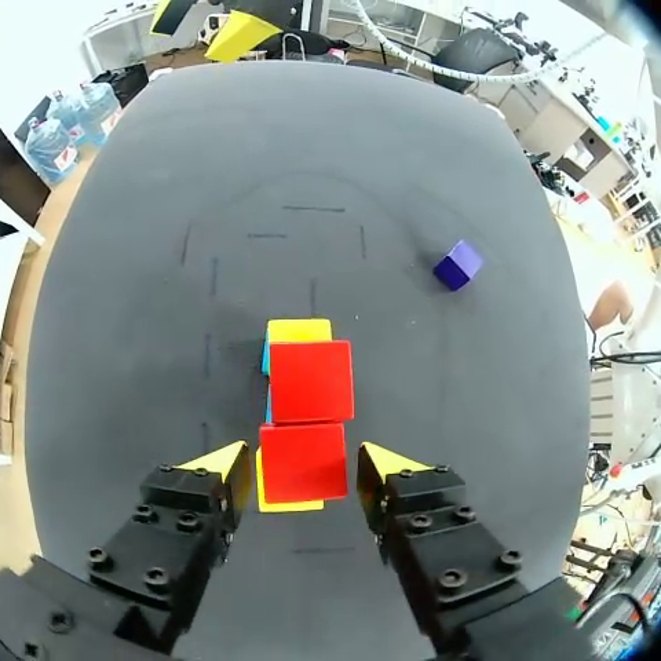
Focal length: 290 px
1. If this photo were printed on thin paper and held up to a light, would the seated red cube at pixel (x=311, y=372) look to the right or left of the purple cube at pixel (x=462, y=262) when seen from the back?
Right.
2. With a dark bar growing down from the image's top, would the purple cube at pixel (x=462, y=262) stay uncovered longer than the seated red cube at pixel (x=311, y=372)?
No.
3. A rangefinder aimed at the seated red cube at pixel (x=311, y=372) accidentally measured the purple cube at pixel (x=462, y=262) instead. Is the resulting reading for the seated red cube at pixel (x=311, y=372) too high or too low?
Too high.
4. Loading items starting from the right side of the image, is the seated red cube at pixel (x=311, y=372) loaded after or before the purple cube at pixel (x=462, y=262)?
After.
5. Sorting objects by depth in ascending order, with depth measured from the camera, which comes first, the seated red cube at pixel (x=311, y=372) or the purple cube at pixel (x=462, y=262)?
The seated red cube.
